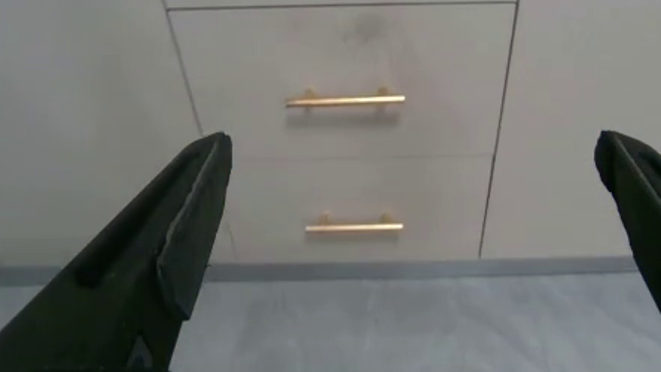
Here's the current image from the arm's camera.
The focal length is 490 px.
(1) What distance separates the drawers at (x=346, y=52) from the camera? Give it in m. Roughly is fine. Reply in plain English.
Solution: Maybe 0.59 m.
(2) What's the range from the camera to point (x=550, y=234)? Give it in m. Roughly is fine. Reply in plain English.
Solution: About 0.79 m.
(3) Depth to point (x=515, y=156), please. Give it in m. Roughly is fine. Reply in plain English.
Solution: It's 0.68 m away.
